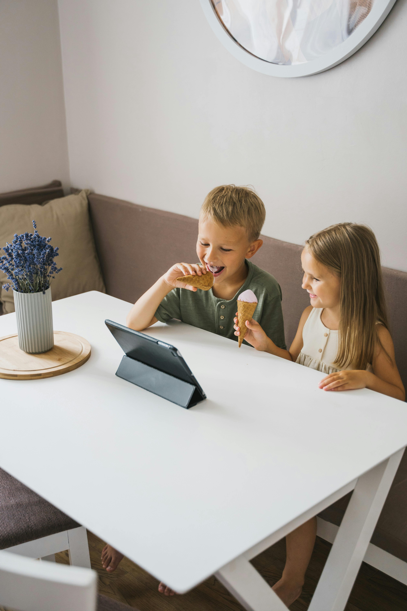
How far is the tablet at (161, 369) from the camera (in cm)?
117.2
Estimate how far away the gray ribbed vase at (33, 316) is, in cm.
129.7
